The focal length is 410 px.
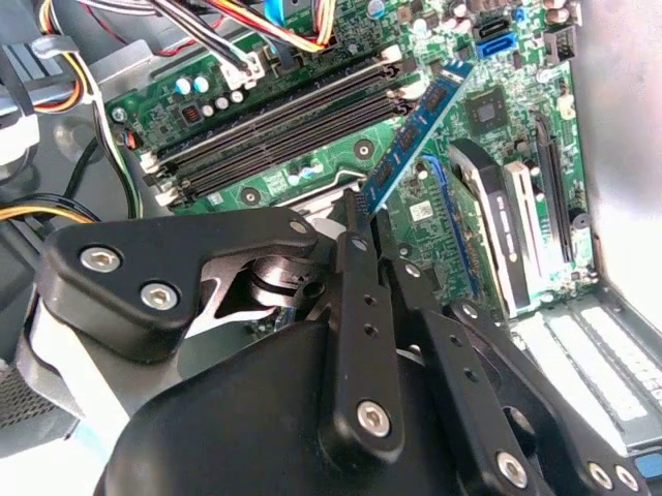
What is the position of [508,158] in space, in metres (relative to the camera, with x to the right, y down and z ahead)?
(0.107, -0.052, 0.244)

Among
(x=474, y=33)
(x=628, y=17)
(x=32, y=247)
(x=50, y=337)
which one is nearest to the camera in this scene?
(x=50, y=337)

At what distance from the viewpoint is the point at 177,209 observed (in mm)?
256

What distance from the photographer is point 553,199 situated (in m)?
0.246

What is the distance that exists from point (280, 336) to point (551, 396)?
0.066 metres

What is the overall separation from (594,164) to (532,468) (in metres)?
0.228

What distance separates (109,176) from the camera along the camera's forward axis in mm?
257

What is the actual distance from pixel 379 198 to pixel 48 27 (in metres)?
0.168

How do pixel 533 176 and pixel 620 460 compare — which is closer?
pixel 620 460

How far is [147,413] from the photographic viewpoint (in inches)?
2.31

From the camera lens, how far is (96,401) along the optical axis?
6.8 cm

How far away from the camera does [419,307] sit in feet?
0.363

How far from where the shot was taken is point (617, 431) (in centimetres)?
21.6

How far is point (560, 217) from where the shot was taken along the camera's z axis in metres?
0.255

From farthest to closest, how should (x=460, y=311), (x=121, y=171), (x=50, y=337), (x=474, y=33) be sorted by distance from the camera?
1. (x=121, y=171)
2. (x=474, y=33)
3. (x=460, y=311)
4. (x=50, y=337)

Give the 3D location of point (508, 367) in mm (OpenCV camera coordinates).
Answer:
(45, 31, 104)

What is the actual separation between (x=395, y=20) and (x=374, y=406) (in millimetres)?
199

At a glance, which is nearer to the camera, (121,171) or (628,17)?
(628,17)

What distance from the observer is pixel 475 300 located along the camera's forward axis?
0.296 m

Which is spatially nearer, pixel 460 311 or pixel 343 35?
pixel 460 311

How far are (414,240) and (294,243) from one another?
170mm

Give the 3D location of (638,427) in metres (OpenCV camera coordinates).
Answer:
(0.162, 0.096, 0.213)

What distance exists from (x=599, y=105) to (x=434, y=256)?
0.412ft
